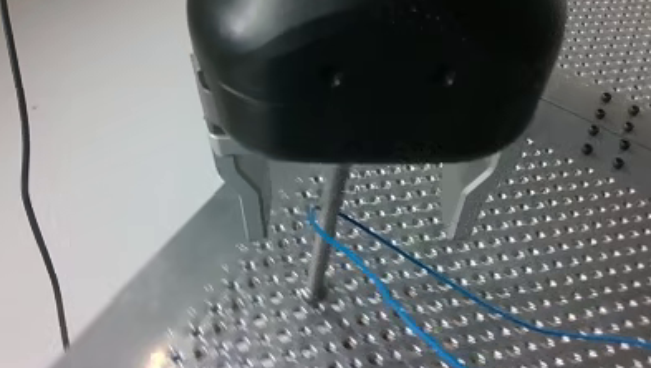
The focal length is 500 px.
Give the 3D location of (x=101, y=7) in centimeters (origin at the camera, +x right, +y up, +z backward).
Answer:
(-25.7, 20.3, -58.5)

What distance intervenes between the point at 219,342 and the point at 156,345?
0.04 metres

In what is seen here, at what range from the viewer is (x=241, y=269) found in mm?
369

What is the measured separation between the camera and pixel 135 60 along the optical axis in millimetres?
533

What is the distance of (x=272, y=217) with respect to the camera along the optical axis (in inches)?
15.72

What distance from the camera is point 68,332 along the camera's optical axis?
13.63 inches

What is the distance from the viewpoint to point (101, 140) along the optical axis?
1.512 feet

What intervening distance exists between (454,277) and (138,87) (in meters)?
0.35

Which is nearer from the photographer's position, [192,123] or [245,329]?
[245,329]

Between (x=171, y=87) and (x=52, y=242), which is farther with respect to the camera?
(x=171, y=87)

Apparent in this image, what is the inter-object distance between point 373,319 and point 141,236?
7.68 inches

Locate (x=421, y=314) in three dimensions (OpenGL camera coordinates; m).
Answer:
(0.070, -0.095, -0.365)

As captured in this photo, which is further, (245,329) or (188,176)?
(188,176)

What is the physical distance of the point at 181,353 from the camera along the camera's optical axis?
12.87 inches

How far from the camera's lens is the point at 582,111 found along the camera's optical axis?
0.53m

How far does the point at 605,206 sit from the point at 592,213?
0.02 m

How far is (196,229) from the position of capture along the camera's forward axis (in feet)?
1.26
